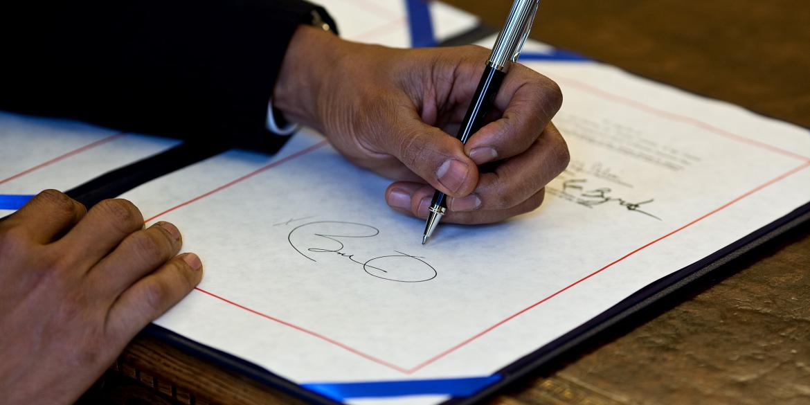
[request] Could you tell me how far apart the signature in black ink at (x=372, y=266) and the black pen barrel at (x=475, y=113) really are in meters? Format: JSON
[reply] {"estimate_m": 0.084}
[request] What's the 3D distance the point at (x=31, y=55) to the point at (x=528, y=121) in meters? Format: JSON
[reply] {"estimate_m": 0.251}
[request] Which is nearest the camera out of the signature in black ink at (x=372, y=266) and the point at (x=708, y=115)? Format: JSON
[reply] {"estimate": "signature in black ink at (x=372, y=266)"}
